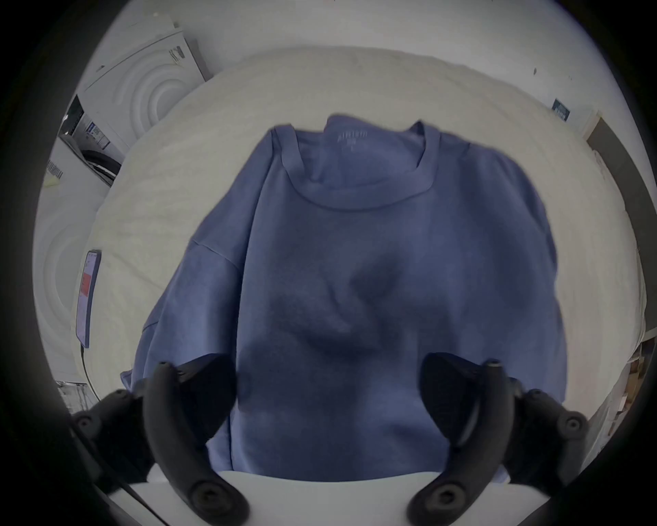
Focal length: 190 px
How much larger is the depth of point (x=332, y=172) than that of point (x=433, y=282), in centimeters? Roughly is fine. Roughly 3 cm.
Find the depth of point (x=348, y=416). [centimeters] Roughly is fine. Maybe 9 cm.
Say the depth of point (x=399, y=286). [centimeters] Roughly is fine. It's 11 cm away.
